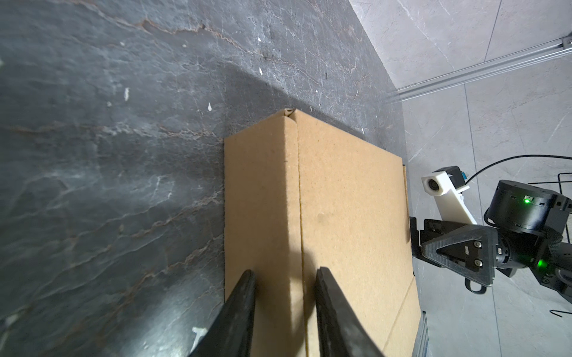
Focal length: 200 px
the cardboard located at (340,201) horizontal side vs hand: Right
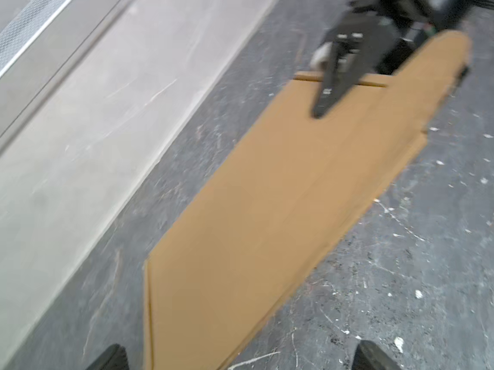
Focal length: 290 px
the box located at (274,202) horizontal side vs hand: Right
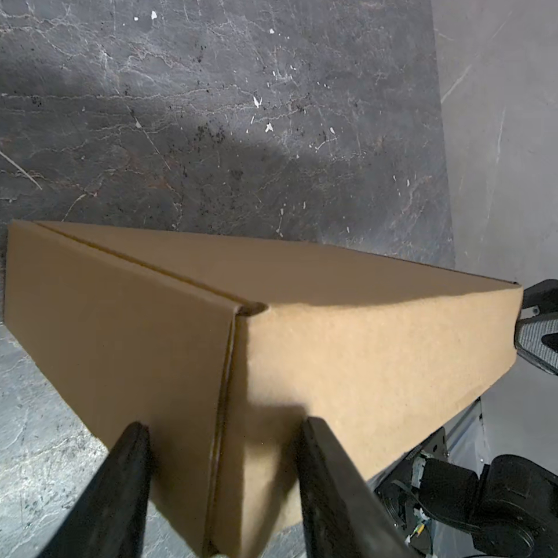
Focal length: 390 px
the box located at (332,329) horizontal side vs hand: Right
